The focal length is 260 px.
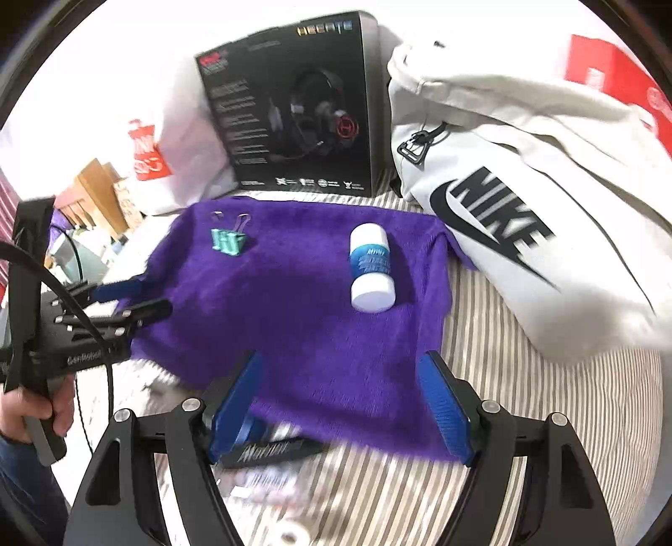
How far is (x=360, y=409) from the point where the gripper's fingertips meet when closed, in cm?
7.6

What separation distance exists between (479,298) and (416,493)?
7.18 inches

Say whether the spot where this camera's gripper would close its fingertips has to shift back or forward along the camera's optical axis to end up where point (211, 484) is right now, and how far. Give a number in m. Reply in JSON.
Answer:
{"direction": "back", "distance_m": 0.086}

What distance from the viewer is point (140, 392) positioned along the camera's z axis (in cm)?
20.3

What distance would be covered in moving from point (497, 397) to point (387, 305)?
0.411ft

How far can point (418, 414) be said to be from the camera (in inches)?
6.71

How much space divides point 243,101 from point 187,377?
1.035 feet

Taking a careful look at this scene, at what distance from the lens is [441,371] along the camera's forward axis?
0.091 metres

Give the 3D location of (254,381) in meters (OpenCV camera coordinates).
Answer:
(-0.034, 0.038, 0.094)

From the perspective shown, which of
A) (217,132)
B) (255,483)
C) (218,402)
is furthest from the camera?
(217,132)

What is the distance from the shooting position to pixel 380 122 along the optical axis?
0.834 ft

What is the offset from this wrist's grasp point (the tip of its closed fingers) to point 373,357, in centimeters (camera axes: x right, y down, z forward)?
(2.5, 2.1, 7.3)

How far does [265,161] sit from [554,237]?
34.1cm

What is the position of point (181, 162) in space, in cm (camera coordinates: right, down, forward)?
(-22.4, -17.3, 28.2)

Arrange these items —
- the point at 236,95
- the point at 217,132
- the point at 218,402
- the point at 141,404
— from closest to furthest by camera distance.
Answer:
1. the point at 218,402
2. the point at 141,404
3. the point at 236,95
4. the point at 217,132

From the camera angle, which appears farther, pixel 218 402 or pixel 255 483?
pixel 255 483

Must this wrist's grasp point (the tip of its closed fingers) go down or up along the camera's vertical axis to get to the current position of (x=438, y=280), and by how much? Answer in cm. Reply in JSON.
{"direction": "up", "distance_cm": 4.1}

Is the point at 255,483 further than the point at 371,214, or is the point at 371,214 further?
the point at 371,214

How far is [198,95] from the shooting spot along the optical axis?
227 millimetres

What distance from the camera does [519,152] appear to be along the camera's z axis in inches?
5.87

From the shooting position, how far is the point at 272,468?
161mm

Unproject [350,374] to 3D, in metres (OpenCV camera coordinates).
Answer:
(0.007, 0.070, 0.196)

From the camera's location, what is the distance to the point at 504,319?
209mm

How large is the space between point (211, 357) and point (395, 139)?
0.300 metres

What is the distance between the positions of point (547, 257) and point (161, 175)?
1.475 feet

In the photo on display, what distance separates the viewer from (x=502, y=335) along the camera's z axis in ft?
0.655
